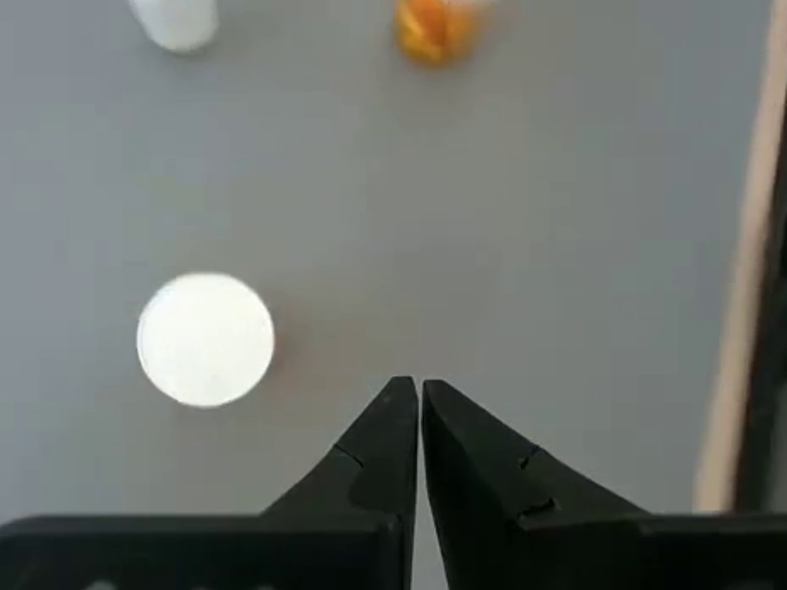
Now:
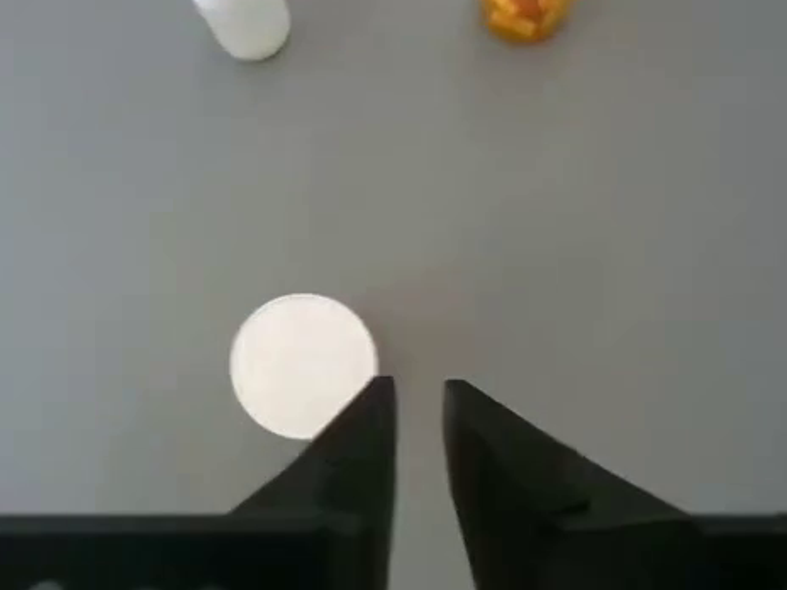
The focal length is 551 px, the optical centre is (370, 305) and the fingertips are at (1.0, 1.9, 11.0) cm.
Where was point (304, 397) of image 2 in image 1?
[209, 370]
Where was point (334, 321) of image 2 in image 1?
[239, 300]
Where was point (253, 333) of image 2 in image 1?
[161, 307]
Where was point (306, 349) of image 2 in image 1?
[209, 323]
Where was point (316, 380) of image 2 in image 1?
[220, 355]
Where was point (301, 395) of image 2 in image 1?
[205, 368]
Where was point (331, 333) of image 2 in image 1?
[235, 311]
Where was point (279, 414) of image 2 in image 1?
[185, 385]
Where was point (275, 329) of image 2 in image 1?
[183, 304]
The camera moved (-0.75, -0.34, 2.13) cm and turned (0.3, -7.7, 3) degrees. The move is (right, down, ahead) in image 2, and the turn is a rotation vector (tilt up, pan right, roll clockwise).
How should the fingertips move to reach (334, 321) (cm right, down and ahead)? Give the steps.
Match in image 1: (239, 300)
Lens distortion: small
With the camera's turn undone = (239, 300) rotated by (-0.3, 7.7, -3) degrees = (315, 308)
Parallax in x = 315 - 334 = -19 px
Pixels from centre = 315 - 370 = -55 px
Depth = (focal length * move right - pixels from centre * move ahead) / parallax = (551 * (-0.75) - (-55) * 2.13) / (-19) = (-413.25 - (-117.15)) / (-19) = -296.1 / (-19) = 15.6 cm
Right of the camera = (x - centre x) * depth / focal length = (334 - 370) * 15.6 / 551 = -1.0 cm
Down from the camera = (y - centre y) * depth / focal length = (321 - 305) * 15.6 / 551 = 0.5 cm
Offset = (right, down, depth) - fingertips = (-1.0, 0.5, 15.6) - (1.0, 1.9, 11.0) = (-2.0, -1.4, 4.6) cm
Between the fingers? no
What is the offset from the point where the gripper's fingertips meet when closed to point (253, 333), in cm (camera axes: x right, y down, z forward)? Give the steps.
Match in image 1: (161, 307)
Lens distortion: small
With the camera's turn undone = (161, 307) rotated by (-0.3, 7.7, -3) degrees = (242, 318)
Parallax in y = 318 - 333 = -15 px
Pixels from centre = 318 - 305 = 13 px
Depth = (focal length * move down - pixels from centre * move ahead) / parallax = (551 * (-0.34) - 13 * 2.13) / (-15) = (-187.34 - 27.69) / (-15) = -215.03 / (-15) = 14.3 cm
Right of the camera = (x - centre x) * depth / focal length = (253 - 370) * 14.3 / 551 = -3.0 cm
Down from the camera = (y - centre y) * depth / focal length = (333 - 305) * 14.3 / 551 = 0.7 cm
Offset = (right, down, depth) - fingertips = (-3.0, 0.7, 14.3) - (1.0, 1.9, 11.0) = (-4.0, -1.2, 3.3) cm
Between the fingers? no
